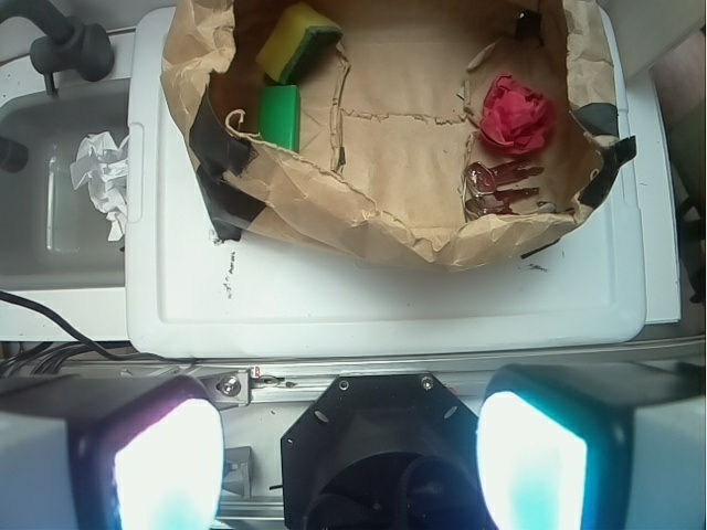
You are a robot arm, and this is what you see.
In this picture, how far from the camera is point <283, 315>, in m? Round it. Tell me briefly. About 0.28 metres.
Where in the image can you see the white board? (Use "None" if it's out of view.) <376, 304>
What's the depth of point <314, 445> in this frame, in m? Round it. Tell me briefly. Roughly 0.25 metres.
